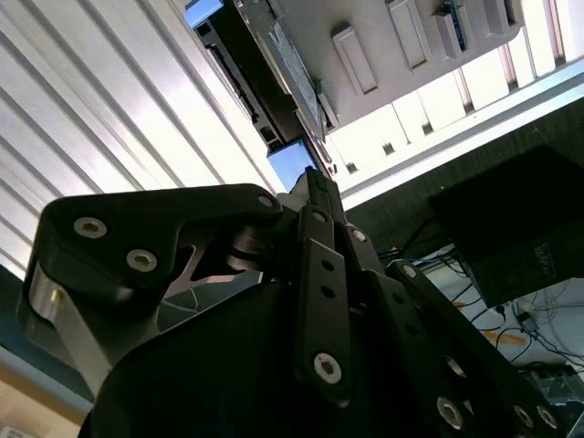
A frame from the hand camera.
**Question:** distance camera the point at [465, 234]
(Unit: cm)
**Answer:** 110.4 centimetres.

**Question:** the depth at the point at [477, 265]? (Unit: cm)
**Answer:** 100.4 centimetres.

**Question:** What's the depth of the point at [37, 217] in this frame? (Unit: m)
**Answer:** 0.392 metres.

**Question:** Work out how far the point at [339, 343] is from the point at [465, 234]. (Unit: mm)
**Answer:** 1160 millimetres.

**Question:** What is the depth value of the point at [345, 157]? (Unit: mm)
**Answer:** 355 millimetres.

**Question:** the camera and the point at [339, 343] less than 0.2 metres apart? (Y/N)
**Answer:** Y.

